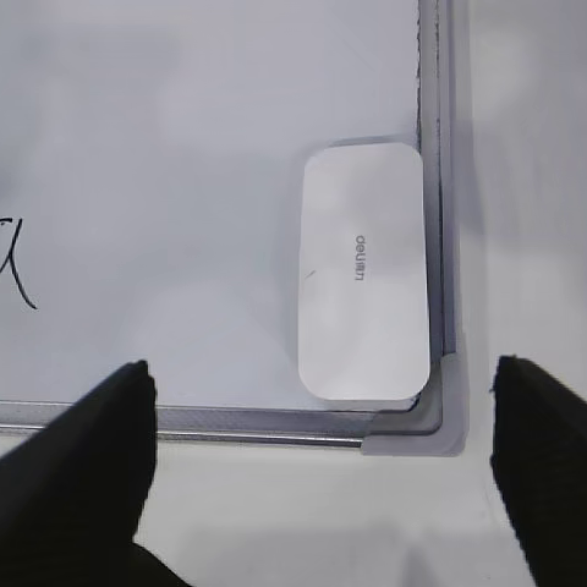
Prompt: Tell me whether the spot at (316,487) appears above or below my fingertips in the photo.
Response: In the photo, the spot at (316,487) is below the fingertips.

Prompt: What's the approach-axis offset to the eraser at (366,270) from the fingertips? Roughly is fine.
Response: Roughly 7 in.

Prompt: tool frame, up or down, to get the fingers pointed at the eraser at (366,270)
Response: Move the gripper down.

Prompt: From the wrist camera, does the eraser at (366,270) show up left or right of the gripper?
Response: That's right.

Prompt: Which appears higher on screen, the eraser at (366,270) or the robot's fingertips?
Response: In the picture, the eraser at (366,270) appears higher than the robot's fingertips.

